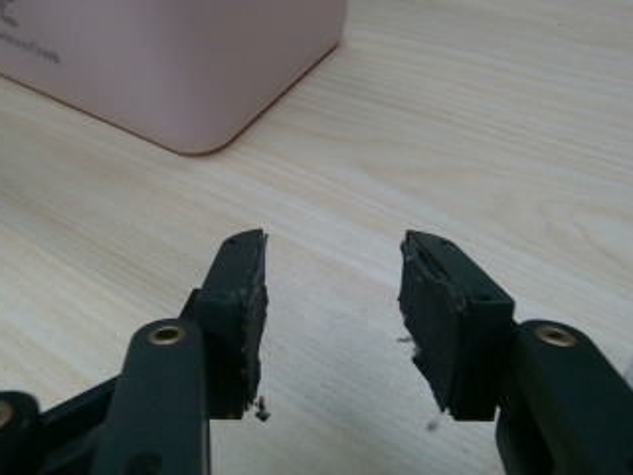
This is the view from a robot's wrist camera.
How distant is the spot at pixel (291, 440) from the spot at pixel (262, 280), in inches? ~2.5 inches
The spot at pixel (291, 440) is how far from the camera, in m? Its depth is about 0.125 meters.
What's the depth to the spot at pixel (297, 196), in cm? I'd estimate 18.7 centimeters.
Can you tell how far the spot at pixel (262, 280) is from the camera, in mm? Estimated at 89 millimeters.
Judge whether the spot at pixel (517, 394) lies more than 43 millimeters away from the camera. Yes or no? Yes.
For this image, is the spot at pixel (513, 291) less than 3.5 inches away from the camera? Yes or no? No.
